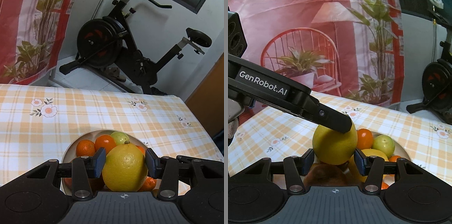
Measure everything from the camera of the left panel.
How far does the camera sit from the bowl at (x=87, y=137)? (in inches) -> The depth is 10.4 in.
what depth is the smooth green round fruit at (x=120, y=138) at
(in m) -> 0.260 m, roughly.
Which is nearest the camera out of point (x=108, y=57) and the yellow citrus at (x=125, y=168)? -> The yellow citrus at (x=125, y=168) is closest.
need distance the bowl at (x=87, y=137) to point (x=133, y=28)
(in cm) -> Close to 133.1 cm.
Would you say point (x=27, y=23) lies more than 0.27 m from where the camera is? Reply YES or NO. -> YES
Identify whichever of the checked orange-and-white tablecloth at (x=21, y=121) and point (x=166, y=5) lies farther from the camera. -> My answer is point (x=166, y=5).
